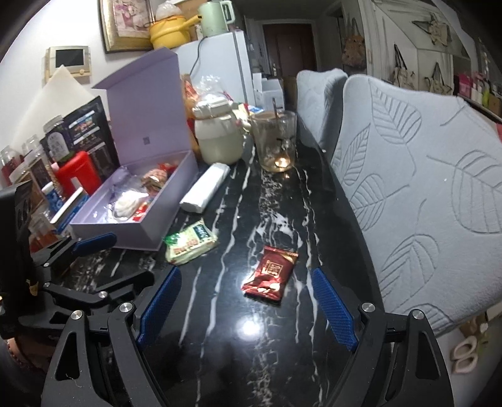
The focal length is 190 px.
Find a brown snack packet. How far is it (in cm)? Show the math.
Location: (271, 274)
Opposite edges: (256, 268), (288, 280)
Size in the image = √((288 - 256)² + (280 - 268)²) = 34 px
Physical size ≈ 3.7 cm
Depth = focal length × physical size / size in the image = 190 × 3.7 / 34 = 20.7 cm
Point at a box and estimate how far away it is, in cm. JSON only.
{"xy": [163, 203], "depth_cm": 27.6}
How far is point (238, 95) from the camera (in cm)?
89.4
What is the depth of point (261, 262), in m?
0.210
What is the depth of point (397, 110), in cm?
20.7
